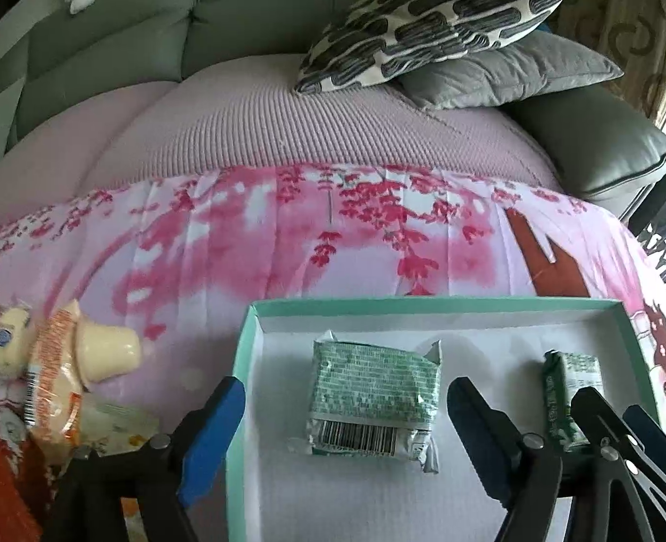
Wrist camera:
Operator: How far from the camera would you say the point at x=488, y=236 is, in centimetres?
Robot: 22.8 cm
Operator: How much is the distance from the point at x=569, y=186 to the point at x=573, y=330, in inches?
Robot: 11.5 in
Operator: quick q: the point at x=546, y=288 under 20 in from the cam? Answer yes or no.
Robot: yes
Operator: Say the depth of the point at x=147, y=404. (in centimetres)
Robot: 13.6 cm
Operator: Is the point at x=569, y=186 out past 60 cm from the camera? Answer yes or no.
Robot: no
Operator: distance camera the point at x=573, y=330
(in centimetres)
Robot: 17.6 cm
